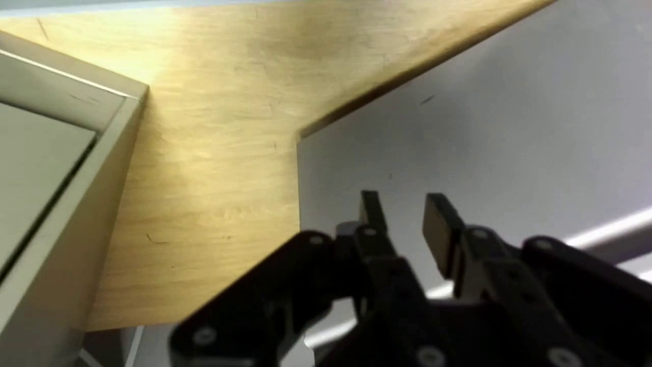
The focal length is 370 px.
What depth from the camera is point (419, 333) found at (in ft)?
0.245

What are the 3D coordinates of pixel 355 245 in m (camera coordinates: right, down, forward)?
(0.009, 0.019, 0.119)

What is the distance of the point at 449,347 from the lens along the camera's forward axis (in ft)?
0.234

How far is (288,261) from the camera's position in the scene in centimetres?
10.8

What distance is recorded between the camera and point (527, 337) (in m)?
0.074

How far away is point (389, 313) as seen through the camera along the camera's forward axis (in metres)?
0.084

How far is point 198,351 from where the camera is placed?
7.7cm

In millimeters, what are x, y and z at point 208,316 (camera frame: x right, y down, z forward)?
(-28, 30, 87)

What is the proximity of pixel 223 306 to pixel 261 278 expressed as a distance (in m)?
0.013

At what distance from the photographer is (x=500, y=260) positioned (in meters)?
0.105

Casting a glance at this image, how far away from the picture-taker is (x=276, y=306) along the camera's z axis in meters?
0.095

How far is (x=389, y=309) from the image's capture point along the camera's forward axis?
0.085m

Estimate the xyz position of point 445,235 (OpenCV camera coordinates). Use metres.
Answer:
(0.041, 0.018, 0.132)
